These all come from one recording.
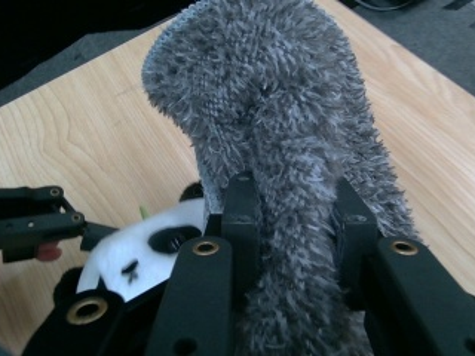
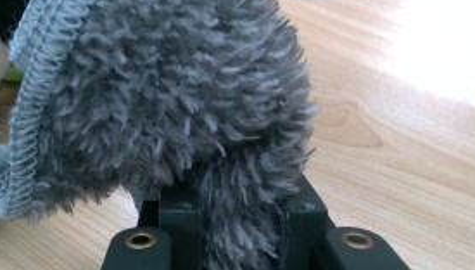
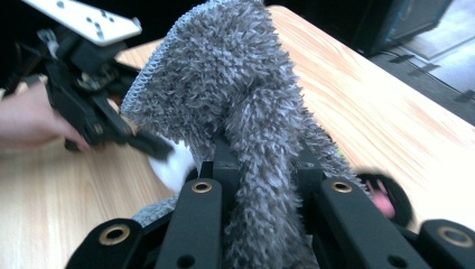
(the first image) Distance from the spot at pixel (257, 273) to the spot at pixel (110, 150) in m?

0.282

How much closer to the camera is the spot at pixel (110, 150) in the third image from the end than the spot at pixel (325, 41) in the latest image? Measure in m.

0.133

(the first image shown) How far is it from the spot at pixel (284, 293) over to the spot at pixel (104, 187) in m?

0.268

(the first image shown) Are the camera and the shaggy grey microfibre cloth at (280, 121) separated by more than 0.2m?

nope

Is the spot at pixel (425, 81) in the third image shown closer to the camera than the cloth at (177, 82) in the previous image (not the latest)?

nope

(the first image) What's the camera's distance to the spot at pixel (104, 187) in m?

0.308

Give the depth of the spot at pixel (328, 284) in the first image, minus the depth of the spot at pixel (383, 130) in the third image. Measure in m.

-0.247

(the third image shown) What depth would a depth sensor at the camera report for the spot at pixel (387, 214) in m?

0.136

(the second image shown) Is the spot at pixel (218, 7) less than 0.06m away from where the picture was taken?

nope

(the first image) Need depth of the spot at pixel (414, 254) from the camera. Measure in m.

0.067

